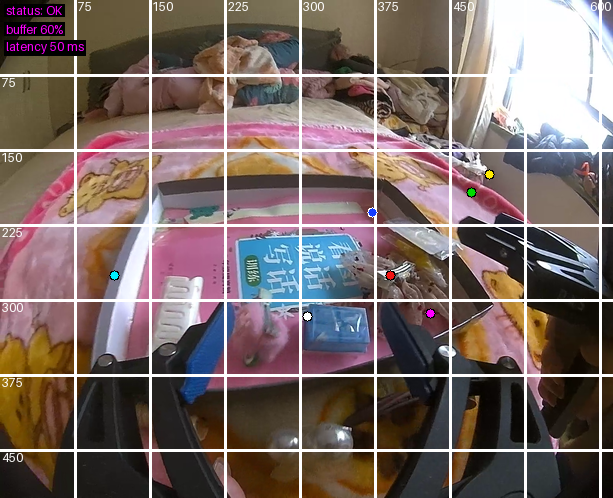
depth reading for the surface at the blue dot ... 30.8 centimeters
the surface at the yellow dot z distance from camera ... 129.2 centimeters
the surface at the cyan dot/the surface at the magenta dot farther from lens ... the surface at the magenta dot
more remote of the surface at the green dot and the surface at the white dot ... the surface at the green dot
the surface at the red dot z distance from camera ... 17.7 centimeters
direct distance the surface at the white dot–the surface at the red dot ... 7.4 centimeters
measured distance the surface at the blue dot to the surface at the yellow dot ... 166.2 centimeters
